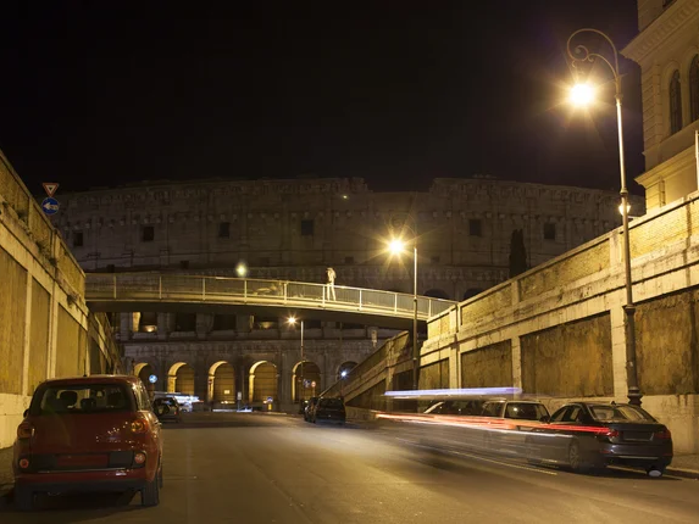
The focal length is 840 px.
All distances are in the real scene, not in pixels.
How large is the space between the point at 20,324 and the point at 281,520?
51.3 feet

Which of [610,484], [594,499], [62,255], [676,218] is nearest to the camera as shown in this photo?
[594,499]

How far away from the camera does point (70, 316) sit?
35.2m

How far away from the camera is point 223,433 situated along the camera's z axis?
34.1m

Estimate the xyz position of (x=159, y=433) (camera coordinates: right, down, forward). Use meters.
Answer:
(-2.80, 2.52, 12.38)

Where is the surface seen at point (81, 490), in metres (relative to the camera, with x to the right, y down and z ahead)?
(-3.39, 2.89, 10.63)

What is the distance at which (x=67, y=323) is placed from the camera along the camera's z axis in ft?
113

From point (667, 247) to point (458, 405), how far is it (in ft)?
24.2

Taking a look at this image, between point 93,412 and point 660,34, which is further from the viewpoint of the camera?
point 660,34

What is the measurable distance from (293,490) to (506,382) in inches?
905

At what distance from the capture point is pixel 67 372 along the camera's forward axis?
33.9 m

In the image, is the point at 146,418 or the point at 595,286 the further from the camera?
the point at 595,286

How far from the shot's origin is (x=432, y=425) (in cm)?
2648

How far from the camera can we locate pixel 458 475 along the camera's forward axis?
15776mm

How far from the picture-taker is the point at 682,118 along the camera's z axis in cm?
3350

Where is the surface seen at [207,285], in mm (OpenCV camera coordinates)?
(-8601, 1446, 51207)

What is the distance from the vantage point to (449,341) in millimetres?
43120

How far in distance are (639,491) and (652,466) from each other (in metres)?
3.23

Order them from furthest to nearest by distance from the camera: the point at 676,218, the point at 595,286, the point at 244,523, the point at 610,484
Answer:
1. the point at 595,286
2. the point at 676,218
3. the point at 610,484
4. the point at 244,523

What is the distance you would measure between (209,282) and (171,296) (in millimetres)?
2529

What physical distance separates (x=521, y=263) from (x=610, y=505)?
59.1 metres

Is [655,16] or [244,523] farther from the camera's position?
[655,16]

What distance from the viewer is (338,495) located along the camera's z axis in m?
12.6
